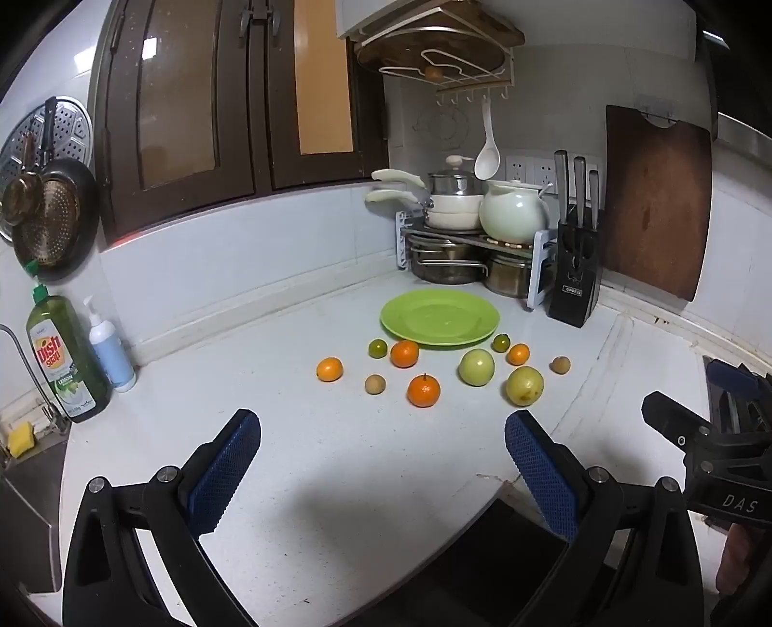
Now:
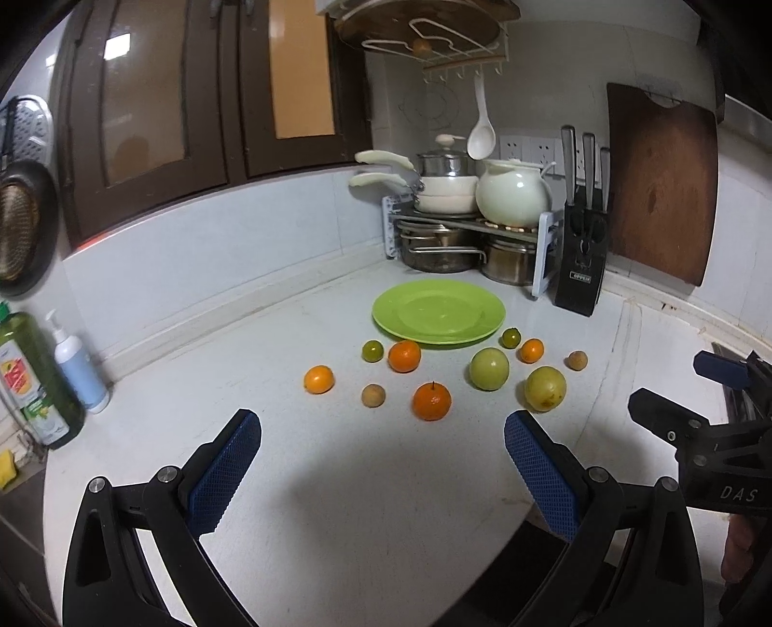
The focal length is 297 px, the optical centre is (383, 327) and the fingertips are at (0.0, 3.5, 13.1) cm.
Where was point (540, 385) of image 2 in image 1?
[518, 382]
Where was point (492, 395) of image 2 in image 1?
[479, 389]
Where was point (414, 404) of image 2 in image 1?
[408, 392]
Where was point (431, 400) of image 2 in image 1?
[422, 389]
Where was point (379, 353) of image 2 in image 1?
[383, 350]
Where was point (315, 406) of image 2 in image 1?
[325, 391]
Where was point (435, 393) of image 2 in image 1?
[426, 383]
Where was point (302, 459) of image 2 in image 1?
[310, 440]
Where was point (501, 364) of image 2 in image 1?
[486, 363]
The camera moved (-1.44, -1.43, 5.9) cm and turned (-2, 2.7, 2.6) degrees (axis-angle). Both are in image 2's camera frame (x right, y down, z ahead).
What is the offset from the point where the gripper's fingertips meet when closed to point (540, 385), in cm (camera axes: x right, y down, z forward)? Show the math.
Same point in image 1: (518, 382)
Lens distortion: too large to triangulate
Depth ~ 27.7 cm
Right of the camera ~ 16.5 cm
Down from the camera ~ 6.2 cm
Offset = (right, down, depth) - fingertips = (16.5, 6.2, 27.7) - (0.0, 3.5, 13.1) = (16.5, 2.7, 14.6) cm
Between the fingers? no
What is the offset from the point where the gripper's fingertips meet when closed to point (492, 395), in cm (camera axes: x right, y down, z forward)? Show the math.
Same point in image 1: (479, 389)
Lens distortion: too large to triangulate
Depth ~ 32.5 cm
Right of the camera ~ 12.8 cm
Down from the camera ~ 8.0 cm
Offset = (right, down, depth) - fingertips = (12.8, 8.0, 32.5) - (0.0, 3.5, 13.1) = (12.8, 4.5, 19.4) cm
Between the fingers? no
